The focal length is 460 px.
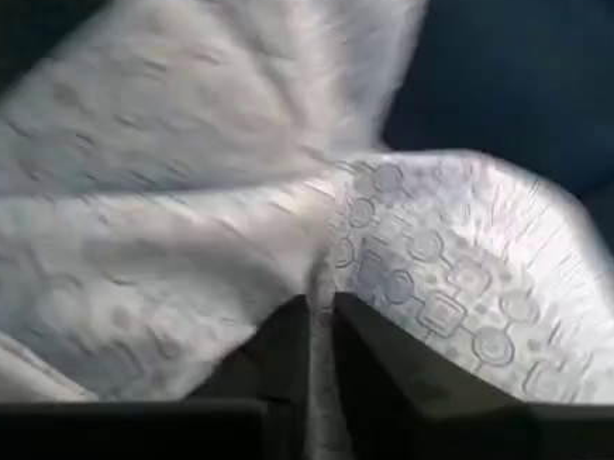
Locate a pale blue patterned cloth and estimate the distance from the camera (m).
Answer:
(447, 289), 0.108 m

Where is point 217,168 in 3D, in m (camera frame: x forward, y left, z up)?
(0.113, 0.022, 0.015)

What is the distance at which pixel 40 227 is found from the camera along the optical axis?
0.09m

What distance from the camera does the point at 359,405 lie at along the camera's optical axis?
0.08 metres

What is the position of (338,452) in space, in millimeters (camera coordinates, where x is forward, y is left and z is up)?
(86, -6, -42)

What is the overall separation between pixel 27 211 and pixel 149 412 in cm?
7.6

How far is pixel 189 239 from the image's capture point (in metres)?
0.10

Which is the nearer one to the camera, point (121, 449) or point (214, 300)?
point (121, 449)

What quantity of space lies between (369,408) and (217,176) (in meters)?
0.07

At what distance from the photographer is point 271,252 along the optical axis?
10.1 centimetres

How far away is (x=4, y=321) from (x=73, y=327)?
0.01m

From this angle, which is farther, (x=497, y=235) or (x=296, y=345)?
(x=497, y=235)

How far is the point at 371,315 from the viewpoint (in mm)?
91

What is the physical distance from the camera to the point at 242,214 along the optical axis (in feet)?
0.33

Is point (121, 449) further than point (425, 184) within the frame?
No

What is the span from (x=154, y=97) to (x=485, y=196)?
8.8 cm

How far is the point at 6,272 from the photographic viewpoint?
3.47 inches

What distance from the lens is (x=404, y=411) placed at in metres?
0.06
